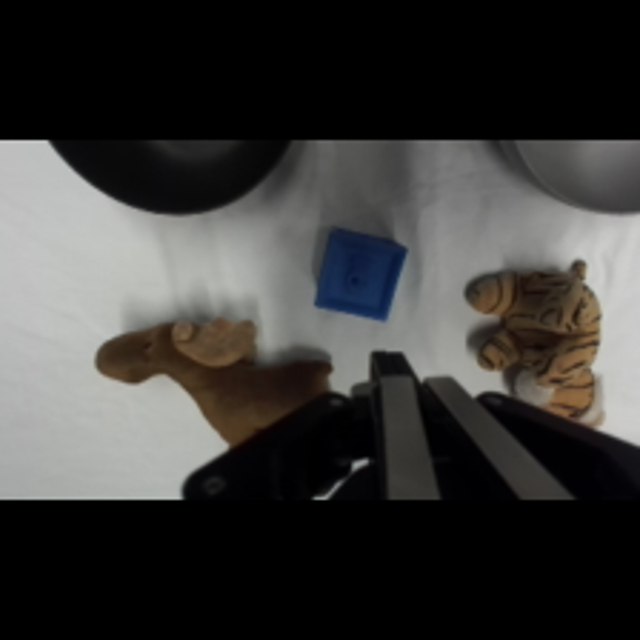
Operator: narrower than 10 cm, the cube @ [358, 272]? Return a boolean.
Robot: True
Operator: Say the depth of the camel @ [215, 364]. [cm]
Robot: 26.3
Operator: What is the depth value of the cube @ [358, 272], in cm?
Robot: 25.1
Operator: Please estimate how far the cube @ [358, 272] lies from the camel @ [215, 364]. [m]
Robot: 0.128
